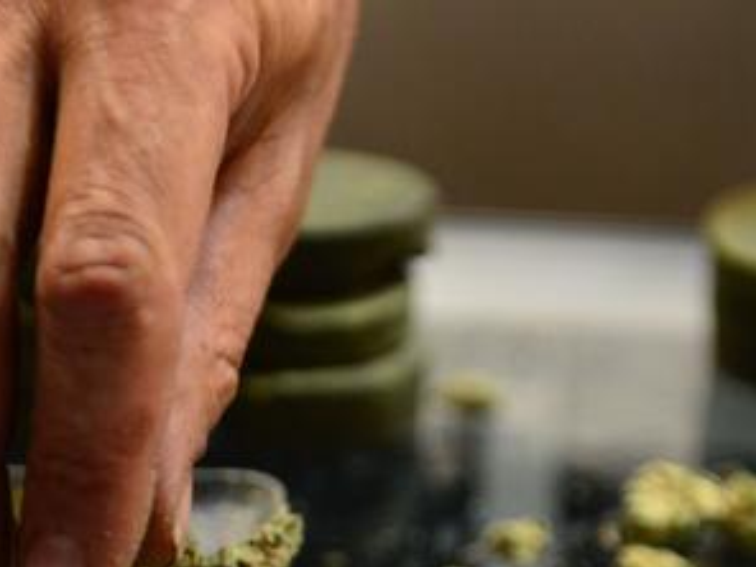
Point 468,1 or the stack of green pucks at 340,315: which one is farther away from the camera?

point 468,1

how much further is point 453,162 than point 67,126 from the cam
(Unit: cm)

33.7

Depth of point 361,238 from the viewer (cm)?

69.4

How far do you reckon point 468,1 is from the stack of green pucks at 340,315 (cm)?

16.9

